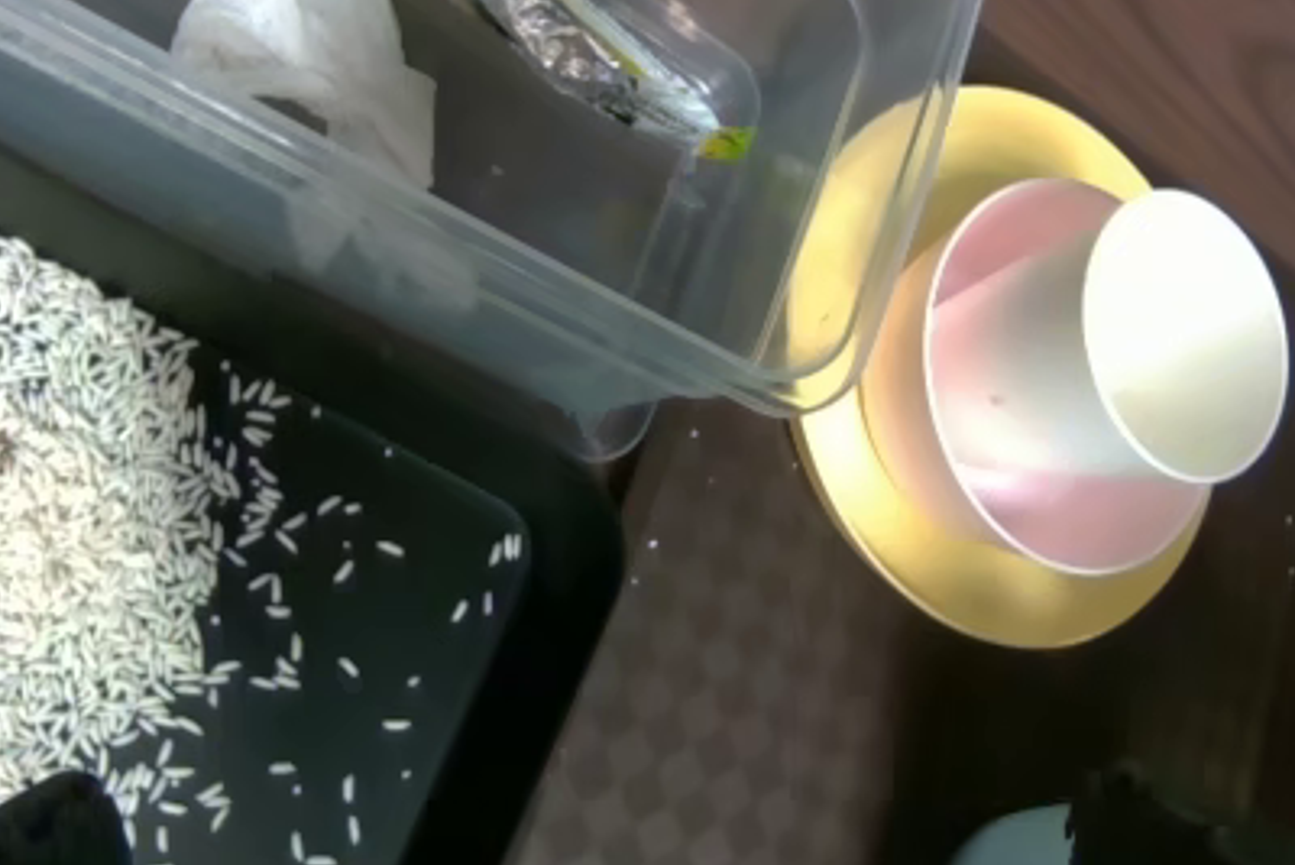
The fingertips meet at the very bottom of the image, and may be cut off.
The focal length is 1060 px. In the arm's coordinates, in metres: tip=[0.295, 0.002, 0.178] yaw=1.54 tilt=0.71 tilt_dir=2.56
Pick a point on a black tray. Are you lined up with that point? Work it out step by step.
Black tray: pixel (458, 714)
Spot straight below the gripper: (280, 674)
Error right in the picture ~ 0.045 m
Error up in the picture ~ -0.011 m
Picture right, in the arm's axes = (cos(yaw), sin(yaw)) = (cos(1.54), sin(1.54)) = (0.031, 1.000)
Picture up, in the arm's axes = (-sin(yaw), cos(yaw)) = (-1.000, 0.031)
Move = error right * picture right + error up * picture up = 0.045 * (0.031, 1.000) + (-0.011) * (-1.000, 0.031) = (0.012, 0.045) m
Target = tip + move = (0.295, 0.002) + (0.012, 0.045) = (0.307, 0.047) m
Length of the move = sqrt(0.012**2 + 0.045**2) = 0.047 m
Lined up (within 0.02 m)? 0.047 >= 0.02, so no
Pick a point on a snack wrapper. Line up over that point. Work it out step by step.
Snack wrapper: pixel (535, 14)
Spot straight below the gripper: (280, 674)
Error right in the picture ~ 0.047 m
Error up in the picture ~ 0.164 m
Picture right, in the arm's axes = (cos(yaw), sin(yaw)) = (cos(1.54), sin(1.54)) = (0.031, 1.000)
Picture up, in the arm's axes = (-sin(yaw), cos(yaw)) = (-1.000, 0.031)
Move = error right * picture right + error up * picture up = 0.047 * (0.031, 1.000) + 0.164 * (-1.000, 0.031) = (-0.163, 0.052) m
Target = tip + move = (0.295, 0.002) + (-0.163, 0.052) = (0.132, 0.054) m
Length of the move = sqrt((-0.163)**2 + 0.052**2) = 0.171 m
Lined up before the move (within 0.02 m)? 0.171 >= 0.02, so no
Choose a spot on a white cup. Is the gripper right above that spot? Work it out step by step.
White cup: pixel (1183, 338)
Spot straight below the gripper: (280, 674)
Error right in the picture ~ 0.220 m
Error up in the picture ~ 0.091 m
Picture right, in the arm's axes = (cos(yaw), sin(yaw)) = (cos(1.54), sin(1.54)) = (0.031, 1.000)
Picture up, in the arm's axes = (-sin(yaw), cos(yaw)) = (-1.000, 0.031)
Move = error right * picture right + error up * picture up = 0.220 * (0.031, 1.000) + 0.091 * (-1.000, 0.031) = (-0.084, 0.223) m
Target = tip + move = (0.295, 0.002) + (-0.084, 0.223) = (0.211, 0.225) m
Length of the move = sqrt((-0.084)**2 + 0.223**2) = 0.238 m
Lined up (within 0.02 m)? 0.238 >= 0.02, so no
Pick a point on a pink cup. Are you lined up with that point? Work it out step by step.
Pink cup: pixel (1095, 529)
Spot straight below the gripper: (280, 674)
Error right in the picture ~ 0.223 m
Error up in the picture ~ 0.041 m
Picture right, in the arm's axes = (cos(yaw), sin(yaw)) = (cos(1.54), sin(1.54)) = (0.031, 1.000)
Picture up, in the arm's axes = (-sin(yaw), cos(yaw)) = (-1.000, 0.031)
Move = error right * picture right + error up * picture up = 0.223 * (0.031, 1.000) + 0.041 * (-1.000, 0.031) = (-0.034, 0.224) m
Target = tip + move = (0.295, 0.002) + (-0.034, 0.224) = (0.261, 0.226) m
Length of the move = sqrt((-0.034)**2 + 0.224**2) = 0.227 m
Lined up (within 0.02 m)? 0.227 >= 0.02, so no
